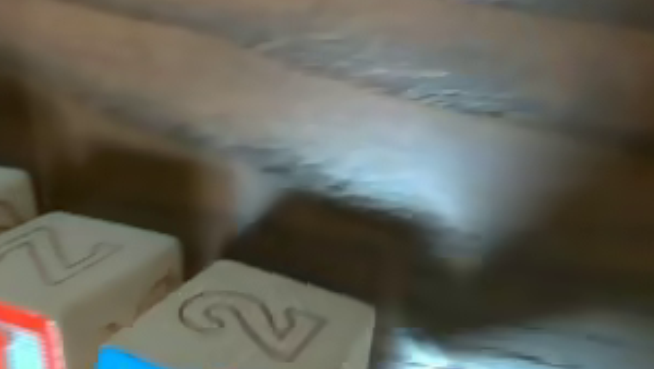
* **camera range to the spot at pixel [127, 256]:** 4.5 inches
* **camera range to the spot at pixel [306, 9]:** 4.0 inches
* **camera range to the spot at pixel [515, 57]:** 3.6 inches
* **camera range to the spot at pixel [452, 132]:** 3.8 inches
* **camera range to the spot at pixel [526, 328]:** 4.0 inches
* **camera range to the spot at pixel [190, 208]:** 4.7 inches
